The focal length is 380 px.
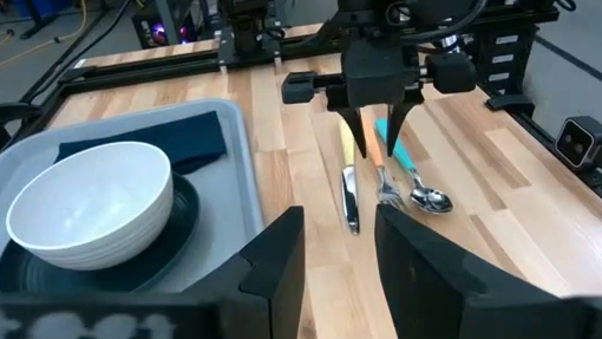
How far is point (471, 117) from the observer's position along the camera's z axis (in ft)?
1.77

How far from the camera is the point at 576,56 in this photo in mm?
2387

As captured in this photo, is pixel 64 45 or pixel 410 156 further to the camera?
pixel 64 45

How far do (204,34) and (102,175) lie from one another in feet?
8.69

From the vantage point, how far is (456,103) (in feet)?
1.88

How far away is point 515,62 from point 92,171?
82.7 cm

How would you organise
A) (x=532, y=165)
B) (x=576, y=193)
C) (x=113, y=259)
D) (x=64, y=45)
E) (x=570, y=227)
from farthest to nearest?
1. (x=64, y=45)
2. (x=532, y=165)
3. (x=576, y=193)
4. (x=570, y=227)
5. (x=113, y=259)

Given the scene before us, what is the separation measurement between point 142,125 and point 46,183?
22.2cm

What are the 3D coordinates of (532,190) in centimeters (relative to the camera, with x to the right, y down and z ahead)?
(25.8, 2.4, 41.8)

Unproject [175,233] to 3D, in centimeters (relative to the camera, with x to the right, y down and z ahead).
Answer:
(-13.2, 6.7, 40.5)

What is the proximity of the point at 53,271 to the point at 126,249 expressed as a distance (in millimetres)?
102

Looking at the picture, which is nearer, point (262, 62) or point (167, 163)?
point (167, 163)

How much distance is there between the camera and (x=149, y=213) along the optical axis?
345 millimetres

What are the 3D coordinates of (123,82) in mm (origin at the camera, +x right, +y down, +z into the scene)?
(-347, -171, 746)

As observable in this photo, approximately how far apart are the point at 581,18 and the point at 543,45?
2.189 ft

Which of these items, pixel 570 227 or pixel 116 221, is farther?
pixel 116 221

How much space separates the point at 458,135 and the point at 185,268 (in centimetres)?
38.0

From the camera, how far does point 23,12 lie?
419.6 cm

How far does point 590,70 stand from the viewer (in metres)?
2.18

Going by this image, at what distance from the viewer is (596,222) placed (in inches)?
14.75

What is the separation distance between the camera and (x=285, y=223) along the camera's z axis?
0.09 m

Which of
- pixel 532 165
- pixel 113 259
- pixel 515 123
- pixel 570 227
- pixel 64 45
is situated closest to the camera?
pixel 113 259

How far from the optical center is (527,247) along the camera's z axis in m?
0.36
